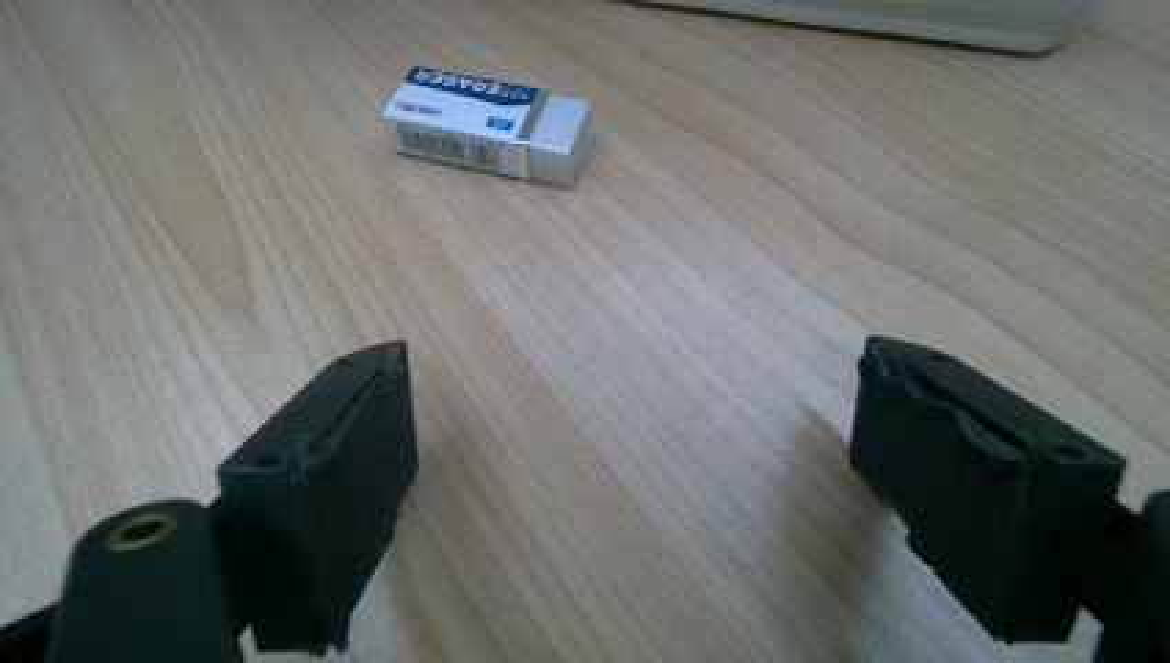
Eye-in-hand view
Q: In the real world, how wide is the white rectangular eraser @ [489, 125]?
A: 1.9 cm
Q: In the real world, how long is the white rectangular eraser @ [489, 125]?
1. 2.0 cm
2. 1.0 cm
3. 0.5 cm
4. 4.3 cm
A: 4.
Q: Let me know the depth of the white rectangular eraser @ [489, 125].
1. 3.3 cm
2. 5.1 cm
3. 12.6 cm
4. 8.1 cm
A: 3.
